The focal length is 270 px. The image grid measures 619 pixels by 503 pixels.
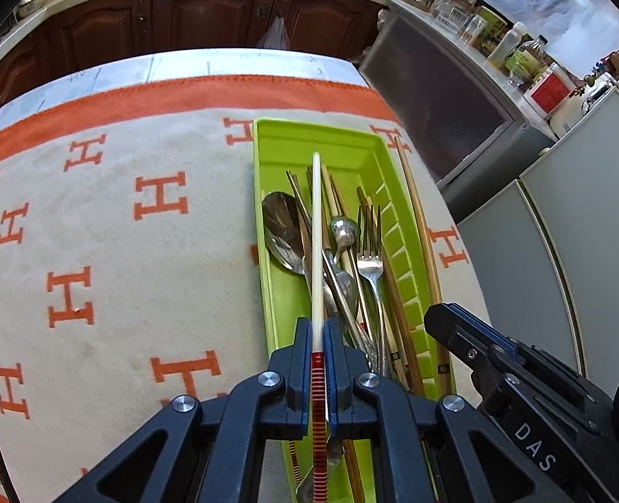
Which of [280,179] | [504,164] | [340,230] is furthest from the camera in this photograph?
[504,164]

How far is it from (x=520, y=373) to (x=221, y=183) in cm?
23.4

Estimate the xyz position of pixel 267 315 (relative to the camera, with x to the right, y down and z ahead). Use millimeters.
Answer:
(-22, 33, 136)

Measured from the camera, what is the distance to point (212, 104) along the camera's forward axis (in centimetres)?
25.4

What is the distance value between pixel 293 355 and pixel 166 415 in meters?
0.05

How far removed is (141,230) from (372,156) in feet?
0.69

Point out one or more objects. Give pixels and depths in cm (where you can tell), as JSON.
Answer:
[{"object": "orange-and-cream cloth", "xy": [106, 241], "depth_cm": 16.7}, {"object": "pale chopstick", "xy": [316, 241]}, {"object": "green tray", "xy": [281, 157], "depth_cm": 23.0}, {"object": "fork", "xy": [369, 264], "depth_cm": 20.2}]

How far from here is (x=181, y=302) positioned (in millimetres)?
169

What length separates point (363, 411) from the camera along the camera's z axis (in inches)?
2.70

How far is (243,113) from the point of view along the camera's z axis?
0.850 feet

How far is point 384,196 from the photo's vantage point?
0.23 meters

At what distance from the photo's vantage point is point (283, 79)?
0.30 metres

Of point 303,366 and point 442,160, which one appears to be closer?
point 303,366

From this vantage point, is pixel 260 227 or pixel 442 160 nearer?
pixel 260 227

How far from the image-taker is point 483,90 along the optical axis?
0.44 m

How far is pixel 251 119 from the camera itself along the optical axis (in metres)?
0.26

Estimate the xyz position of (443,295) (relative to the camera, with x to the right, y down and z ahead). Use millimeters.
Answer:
(125, 40, 231)

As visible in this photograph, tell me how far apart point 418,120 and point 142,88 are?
661 millimetres
